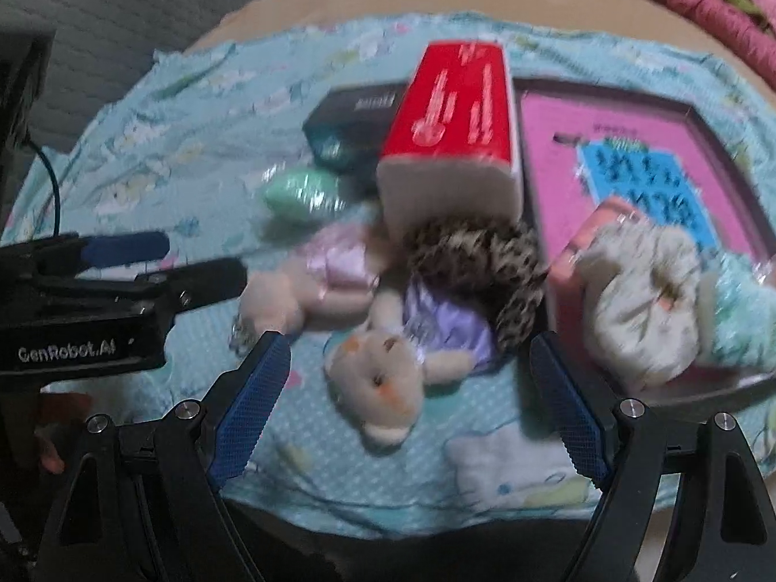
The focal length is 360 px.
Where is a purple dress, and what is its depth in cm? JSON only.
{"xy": [454, 328], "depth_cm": 18.3}
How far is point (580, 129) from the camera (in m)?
0.302
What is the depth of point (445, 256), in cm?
18.2
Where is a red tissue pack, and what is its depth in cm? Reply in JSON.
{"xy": [454, 138], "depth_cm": 18.0}
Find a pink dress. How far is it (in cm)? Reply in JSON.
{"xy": [347, 265], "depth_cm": 20.2}
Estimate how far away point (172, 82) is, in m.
0.475
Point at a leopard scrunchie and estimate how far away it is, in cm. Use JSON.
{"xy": [478, 265], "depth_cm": 17.6}
